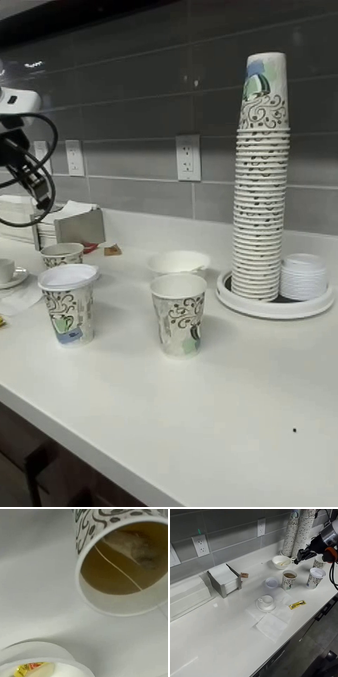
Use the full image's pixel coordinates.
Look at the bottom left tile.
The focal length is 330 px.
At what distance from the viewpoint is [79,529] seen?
25.1 cm

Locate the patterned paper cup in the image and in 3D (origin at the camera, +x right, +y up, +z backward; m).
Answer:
(116, 509), at (0.022, 0.055, -0.228)

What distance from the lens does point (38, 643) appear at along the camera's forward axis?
0.427m

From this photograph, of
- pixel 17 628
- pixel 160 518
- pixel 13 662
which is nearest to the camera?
pixel 160 518

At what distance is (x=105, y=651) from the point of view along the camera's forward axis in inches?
19.02

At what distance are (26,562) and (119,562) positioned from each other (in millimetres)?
107

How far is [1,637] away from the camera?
1.387 ft

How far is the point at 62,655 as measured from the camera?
0.412 meters

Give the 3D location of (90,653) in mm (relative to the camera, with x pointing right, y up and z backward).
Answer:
(10, -86, -478)

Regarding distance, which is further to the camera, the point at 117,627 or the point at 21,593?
the point at 117,627

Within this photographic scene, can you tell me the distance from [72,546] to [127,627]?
0.154m

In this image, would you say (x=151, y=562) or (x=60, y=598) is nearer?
(x=151, y=562)

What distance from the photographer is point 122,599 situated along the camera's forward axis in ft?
0.897

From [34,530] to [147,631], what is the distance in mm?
220

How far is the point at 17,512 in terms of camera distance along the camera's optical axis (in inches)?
12.66

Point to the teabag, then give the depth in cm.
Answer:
[137,546], 29.6 cm

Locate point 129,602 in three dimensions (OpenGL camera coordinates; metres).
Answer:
(0.038, -0.008, -0.273)

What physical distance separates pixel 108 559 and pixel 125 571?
19 millimetres

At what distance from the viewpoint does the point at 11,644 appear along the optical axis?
43.5cm
